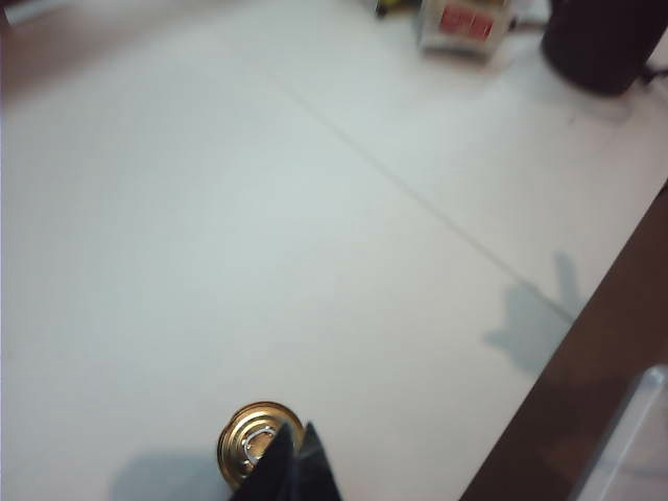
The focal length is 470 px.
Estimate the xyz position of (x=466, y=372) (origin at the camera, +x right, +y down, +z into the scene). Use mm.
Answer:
(117, 114, 450)

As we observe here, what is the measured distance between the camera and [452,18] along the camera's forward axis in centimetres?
64.2

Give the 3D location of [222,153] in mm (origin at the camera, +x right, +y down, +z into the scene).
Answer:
(-133, -108, 525)

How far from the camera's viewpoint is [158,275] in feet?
1.45

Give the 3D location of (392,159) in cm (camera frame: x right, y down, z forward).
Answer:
(6.0, -11.1, 56.7)

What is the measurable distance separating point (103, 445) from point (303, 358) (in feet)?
0.56

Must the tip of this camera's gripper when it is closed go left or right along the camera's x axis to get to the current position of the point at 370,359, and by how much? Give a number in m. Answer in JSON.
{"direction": "right", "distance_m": 0.034}

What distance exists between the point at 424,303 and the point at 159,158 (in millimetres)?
318

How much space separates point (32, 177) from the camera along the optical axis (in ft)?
1.53

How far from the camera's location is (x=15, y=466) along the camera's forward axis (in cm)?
35.0

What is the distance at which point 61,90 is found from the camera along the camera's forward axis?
52.6cm

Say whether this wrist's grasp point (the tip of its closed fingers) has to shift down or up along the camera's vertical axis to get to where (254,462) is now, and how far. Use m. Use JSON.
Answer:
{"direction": "down", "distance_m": 0.089}

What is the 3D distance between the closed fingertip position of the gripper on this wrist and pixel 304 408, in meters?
0.33

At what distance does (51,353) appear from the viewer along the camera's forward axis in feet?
1.29

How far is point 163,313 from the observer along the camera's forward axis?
0.43 metres

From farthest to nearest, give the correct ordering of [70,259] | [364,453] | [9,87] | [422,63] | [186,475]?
1. [422,63]
2. [9,87]
3. [70,259]
4. [364,453]
5. [186,475]

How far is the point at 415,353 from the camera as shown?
0.45 metres

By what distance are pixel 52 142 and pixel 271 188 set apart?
228 millimetres

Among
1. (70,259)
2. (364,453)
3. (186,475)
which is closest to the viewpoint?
(186,475)

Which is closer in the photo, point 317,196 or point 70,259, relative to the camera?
point 70,259

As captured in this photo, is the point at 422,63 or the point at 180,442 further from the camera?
the point at 422,63

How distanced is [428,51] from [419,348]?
17.39 inches

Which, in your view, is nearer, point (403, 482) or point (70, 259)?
point (403, 482)

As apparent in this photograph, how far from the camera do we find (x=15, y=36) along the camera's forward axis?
0.55 m

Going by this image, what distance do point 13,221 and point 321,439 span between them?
1.137 feet

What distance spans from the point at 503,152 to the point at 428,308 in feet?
0.83

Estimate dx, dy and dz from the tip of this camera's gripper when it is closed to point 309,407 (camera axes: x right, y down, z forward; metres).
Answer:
(-0.020, 0.096, 0.314)
